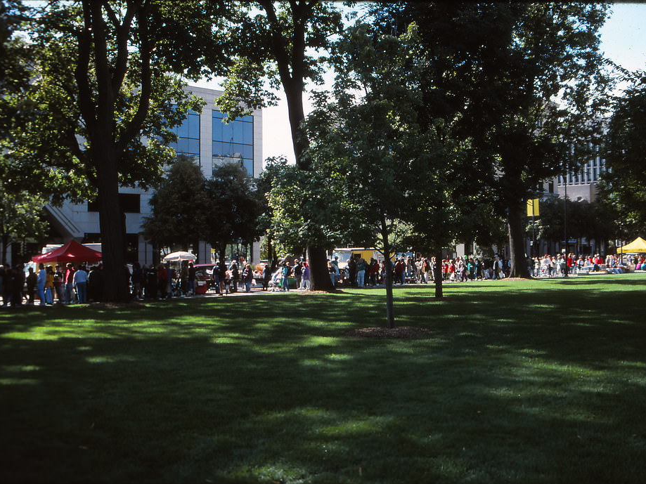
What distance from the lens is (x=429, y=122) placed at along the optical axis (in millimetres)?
19618

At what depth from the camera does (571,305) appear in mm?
20716

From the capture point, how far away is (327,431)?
578 centimetres

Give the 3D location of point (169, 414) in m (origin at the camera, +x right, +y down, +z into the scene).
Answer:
(-1.55, 1.74, 6.34)

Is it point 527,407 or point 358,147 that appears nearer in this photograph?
point 527,407

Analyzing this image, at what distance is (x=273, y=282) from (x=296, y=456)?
3619 centimetres

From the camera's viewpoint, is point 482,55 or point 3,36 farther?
point 482,55

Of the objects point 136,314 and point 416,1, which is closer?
point 416,1

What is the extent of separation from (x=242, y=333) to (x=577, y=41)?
11.6 m

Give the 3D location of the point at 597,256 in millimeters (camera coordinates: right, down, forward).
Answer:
(32816, 1684, 74553)

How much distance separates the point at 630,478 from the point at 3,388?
4718 mm

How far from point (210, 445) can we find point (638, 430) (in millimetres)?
3914

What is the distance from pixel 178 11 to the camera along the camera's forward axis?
20.6 metres

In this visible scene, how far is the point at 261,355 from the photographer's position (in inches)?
413

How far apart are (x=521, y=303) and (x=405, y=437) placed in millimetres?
17774

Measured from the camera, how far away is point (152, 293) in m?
30.8

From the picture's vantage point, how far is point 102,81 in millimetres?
19662

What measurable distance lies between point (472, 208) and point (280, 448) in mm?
18087

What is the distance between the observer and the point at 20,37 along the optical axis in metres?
1.20

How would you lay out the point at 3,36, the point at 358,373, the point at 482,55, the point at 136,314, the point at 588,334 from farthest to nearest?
the point at 482,55 > the point at 136,314 > the point at 588,334 > the point at 358,373 > the point at 3,36

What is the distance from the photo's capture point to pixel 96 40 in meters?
18.4

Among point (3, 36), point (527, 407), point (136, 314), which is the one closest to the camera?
point (3, 36)

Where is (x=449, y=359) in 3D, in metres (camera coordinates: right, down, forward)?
(2.04, 1.89, 10.07)
